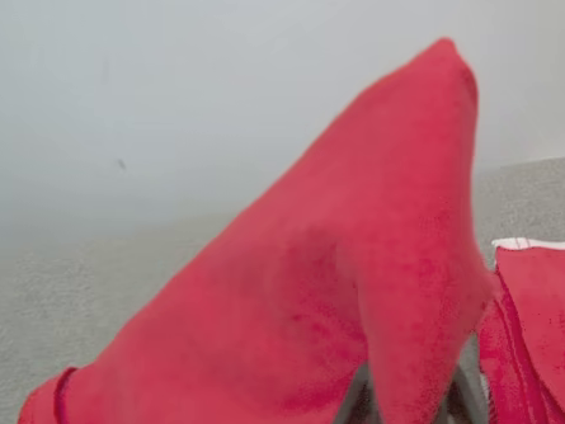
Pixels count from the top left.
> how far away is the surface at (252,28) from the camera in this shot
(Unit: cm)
57.6 cm
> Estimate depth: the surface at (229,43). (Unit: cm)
58.6 cm
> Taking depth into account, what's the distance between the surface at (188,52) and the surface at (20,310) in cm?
30.2 cm
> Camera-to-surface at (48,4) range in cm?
57.4 cm
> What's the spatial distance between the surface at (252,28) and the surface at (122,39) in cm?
10.9 cm
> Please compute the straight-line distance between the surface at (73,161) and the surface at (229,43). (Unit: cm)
20.1 cm
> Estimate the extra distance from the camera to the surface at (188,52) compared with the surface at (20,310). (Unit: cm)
22.7 cm
